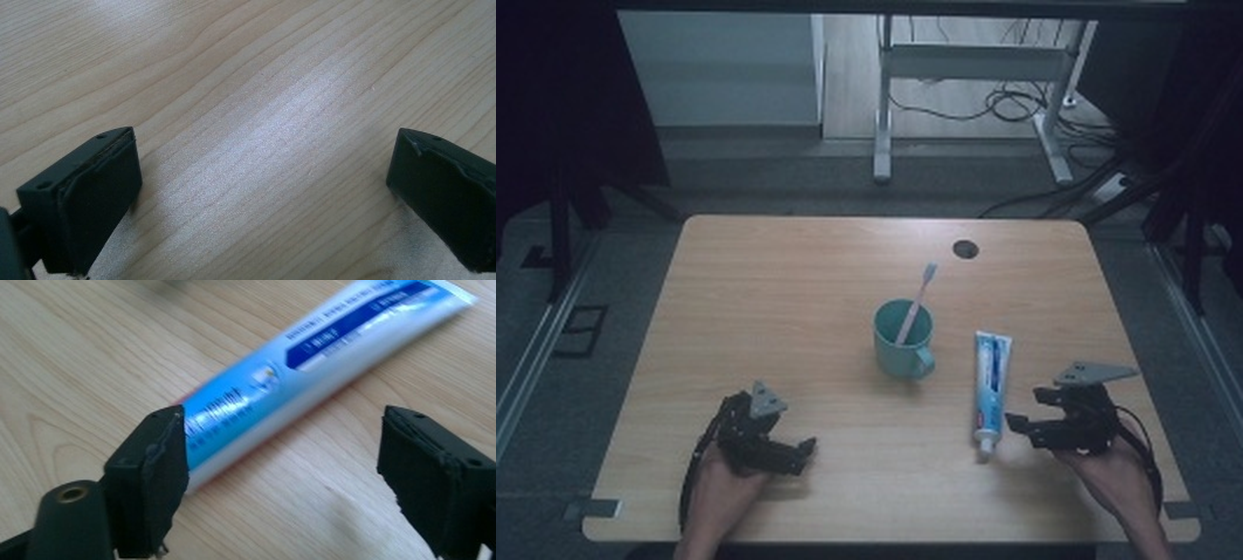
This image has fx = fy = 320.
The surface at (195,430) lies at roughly 13 cm from the camera.
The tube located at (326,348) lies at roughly 15 cm from the camera.
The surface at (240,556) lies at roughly 14 cm from the camera.
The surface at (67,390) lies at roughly 19 cm from the camera.
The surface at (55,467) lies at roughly 17 cm from the camera.
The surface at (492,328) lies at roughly 18 cm from the camera.
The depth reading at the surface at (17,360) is 21 cm.
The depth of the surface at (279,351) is 15 cm.
